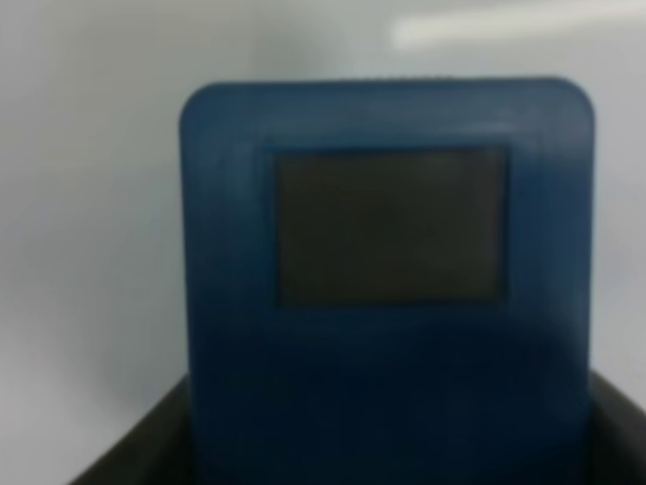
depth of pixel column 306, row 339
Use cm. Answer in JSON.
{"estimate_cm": 8.7}

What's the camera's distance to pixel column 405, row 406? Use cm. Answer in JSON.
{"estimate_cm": 8.7}

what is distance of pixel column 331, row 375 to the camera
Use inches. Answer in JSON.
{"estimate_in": 3.4}

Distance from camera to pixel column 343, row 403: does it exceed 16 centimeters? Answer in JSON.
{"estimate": false}

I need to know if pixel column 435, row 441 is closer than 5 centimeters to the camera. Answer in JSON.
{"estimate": false}

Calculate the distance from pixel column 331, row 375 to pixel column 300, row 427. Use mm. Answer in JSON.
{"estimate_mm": 8}

